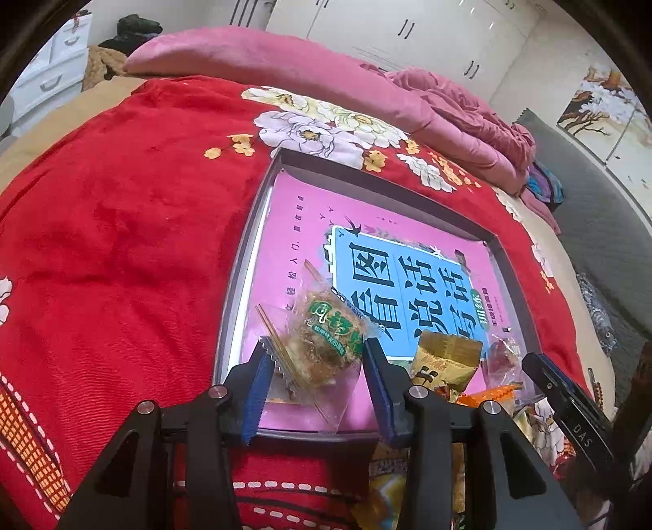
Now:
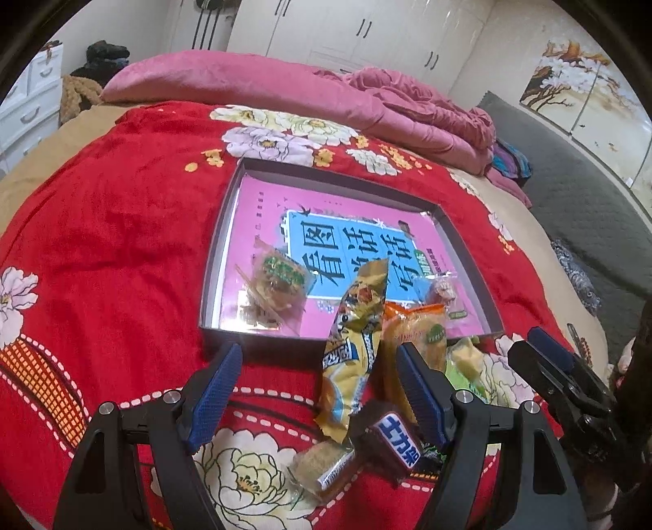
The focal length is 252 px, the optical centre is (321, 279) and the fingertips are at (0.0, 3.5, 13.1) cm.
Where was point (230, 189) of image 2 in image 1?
[262, 189]
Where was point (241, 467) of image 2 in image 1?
out of view
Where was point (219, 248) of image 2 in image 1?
[242, 273]
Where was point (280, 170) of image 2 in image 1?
[325, 170]
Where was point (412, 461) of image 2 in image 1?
out of view
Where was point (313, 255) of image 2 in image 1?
[364, 293]
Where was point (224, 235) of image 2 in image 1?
[249, 254]
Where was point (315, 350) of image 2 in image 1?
[362, 450]
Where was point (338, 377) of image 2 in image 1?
[391, 490]
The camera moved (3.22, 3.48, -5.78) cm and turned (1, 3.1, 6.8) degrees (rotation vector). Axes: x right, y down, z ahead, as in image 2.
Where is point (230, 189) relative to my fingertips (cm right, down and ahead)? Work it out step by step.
Same point in image 1: (262, 189)
Lens distortion: too large to triangulate
Depth by eye ≈ 23.5 cm
Right of the camera ≈ -9.4 cm
Down from the camera ≈ -9.2 cm
From the fingertips = (right, down, depth) − fingertips = (-9.4, -9.2, 23.5) − (0.0, 3.5, 13.1) = (-9.4, -12.7, 10.4) cm
Would the fingertips close on that exact spot? no
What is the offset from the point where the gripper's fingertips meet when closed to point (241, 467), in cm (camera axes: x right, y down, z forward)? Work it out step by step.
Same point in image 1: out of view, so can't triangulate
Depth by eye ≈ 11.6 cm
Right of the camera ≈ -4.8 cm
Down from the camera ≈ 11.4 cm
From the fingertips = (right, down, depth) − fingertips = (-4.8, 11.4, 11.6) − (0.0, 3.5, 13.1) = (-4.8, 7.9, -1.5) cm
Would the fingertips close on that exact spot? no
